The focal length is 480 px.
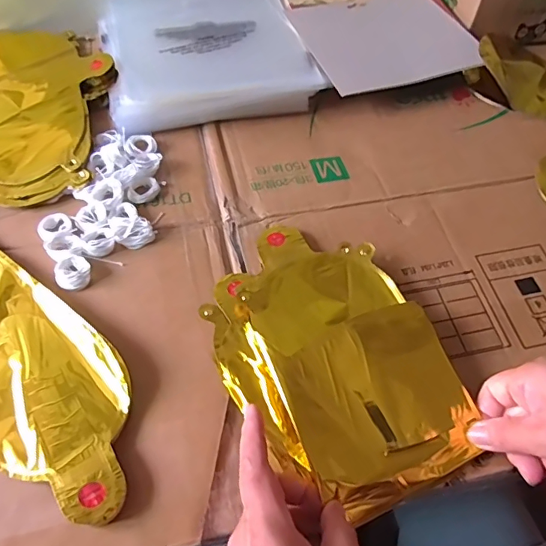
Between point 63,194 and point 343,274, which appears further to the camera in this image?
point 63,194

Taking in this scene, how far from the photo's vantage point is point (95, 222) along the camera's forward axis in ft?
1.391

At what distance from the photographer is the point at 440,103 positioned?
1.817ft

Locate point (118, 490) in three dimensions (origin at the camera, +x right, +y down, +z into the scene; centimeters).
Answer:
(-9.8, 13.9, 30.5)

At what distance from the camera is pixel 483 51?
0.560 metres

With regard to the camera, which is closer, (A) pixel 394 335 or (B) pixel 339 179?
(A) pixel 394 335

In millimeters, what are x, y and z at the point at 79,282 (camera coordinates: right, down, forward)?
(-158, 8, 389)

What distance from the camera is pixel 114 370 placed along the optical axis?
0.339m

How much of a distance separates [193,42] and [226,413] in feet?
1.369

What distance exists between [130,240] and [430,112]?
357 mm

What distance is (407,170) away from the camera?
489 mm

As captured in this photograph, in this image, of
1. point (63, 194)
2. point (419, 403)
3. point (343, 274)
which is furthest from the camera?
point (63, 194)

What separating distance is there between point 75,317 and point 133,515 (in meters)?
0.145

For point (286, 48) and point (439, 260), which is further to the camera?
point (286, 48)

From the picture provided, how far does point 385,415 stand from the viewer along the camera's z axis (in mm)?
337

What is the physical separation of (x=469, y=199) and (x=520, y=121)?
0.472 ft

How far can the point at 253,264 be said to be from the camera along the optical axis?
0.417 metres

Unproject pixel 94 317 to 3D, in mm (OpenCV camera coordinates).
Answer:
(-140, 35, 376)

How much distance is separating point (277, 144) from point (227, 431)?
0.295m

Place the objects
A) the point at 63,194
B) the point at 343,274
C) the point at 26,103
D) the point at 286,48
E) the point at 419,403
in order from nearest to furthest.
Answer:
the point at 419,403 < the point at 343,274 < the point at 63,194 < the point at 26,103 < the point at 286,48

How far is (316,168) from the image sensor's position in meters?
0.483

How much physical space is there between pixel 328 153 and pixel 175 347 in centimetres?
25.6

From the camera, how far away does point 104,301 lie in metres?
0.387
